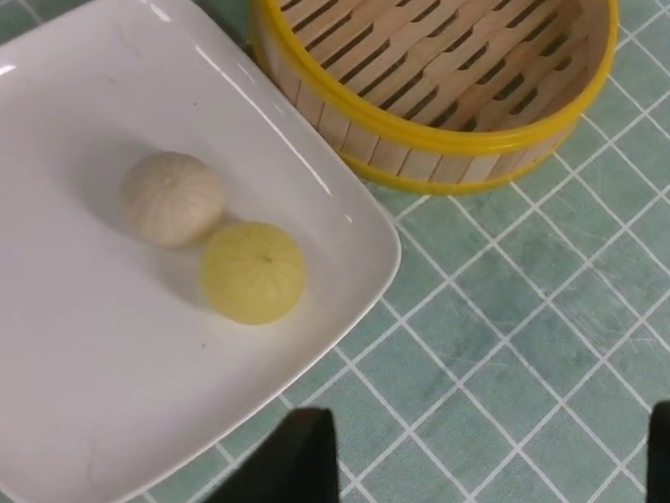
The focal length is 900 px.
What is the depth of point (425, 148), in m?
0.505
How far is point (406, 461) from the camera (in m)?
0.486
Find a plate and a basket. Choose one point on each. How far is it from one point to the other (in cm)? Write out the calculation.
Plate: at (34, 319), depth ≈ 46.0 cm
Basket: at (433, 15), depth ≈ 58.2 cm
Offset in the image plane ≈ 27.1 cm
Depth offset = 58.2 − 46.0 = 12.2 cm
Straight-line distance = √(offset in the image plane² + depth offset²) = √(27.1² + 12.2²) = 29.7 cm
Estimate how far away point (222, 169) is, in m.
0.520
